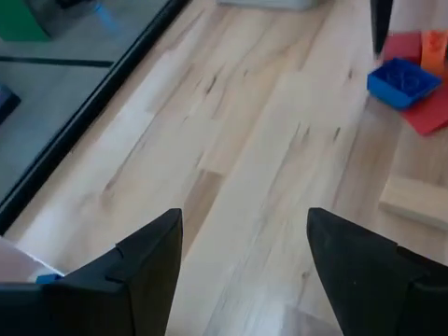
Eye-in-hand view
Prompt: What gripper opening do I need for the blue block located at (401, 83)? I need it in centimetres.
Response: 4.7 cm or so.

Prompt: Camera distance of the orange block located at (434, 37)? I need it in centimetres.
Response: It's 26.8 cm away.

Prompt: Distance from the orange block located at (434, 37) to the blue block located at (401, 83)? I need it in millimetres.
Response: I get 59 mm.

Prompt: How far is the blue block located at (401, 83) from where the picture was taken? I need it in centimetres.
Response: Roughly 25.6 cm from the viewpoint.

